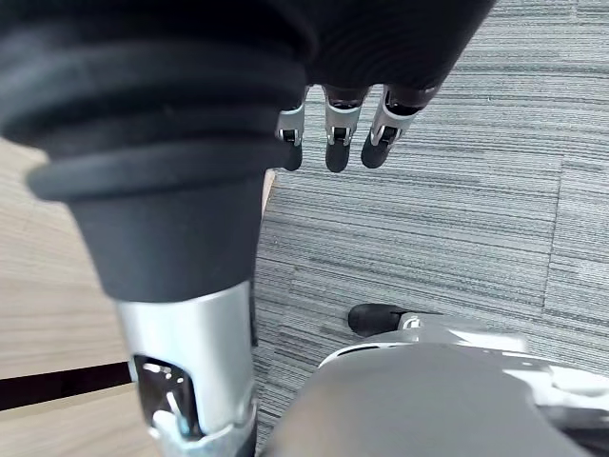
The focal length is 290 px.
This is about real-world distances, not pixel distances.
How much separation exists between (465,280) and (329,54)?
0.61 m

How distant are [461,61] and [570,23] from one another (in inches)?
9.49

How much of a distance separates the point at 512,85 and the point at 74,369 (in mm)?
931

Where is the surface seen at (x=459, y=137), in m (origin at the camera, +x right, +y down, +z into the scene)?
(0.362, -0.230, 0.631)

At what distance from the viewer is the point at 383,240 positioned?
0.63 meters

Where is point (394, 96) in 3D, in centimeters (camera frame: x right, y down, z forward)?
(4.1, -6.0, 11.8)

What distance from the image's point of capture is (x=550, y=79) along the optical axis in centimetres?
60.1

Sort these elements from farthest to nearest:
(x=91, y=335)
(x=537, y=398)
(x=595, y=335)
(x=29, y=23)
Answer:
(x=595, y=335), (x=91, y=335), (x=537, y=398), (x=29, y=23)

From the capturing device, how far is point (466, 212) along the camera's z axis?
592 mm

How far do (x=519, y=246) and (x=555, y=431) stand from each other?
54.8cm

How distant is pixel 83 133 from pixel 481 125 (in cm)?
76.5

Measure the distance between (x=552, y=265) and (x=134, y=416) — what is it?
76.3cm

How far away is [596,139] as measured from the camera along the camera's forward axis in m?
0.55

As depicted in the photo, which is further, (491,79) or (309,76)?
(491,79)

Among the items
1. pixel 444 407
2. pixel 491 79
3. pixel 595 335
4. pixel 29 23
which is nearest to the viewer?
pixel 29 23

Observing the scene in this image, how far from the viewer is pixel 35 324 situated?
28.7cm

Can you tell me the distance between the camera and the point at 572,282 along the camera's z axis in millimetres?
511

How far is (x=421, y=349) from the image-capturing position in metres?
0.16

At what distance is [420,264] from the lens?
0.59 metres

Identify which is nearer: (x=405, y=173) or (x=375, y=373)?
(x=375, y=373)

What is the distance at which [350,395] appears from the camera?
4.03 inches

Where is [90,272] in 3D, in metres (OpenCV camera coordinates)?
(-0.235, 0.036, 0.330)

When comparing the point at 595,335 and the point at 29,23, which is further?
the point at 595,335
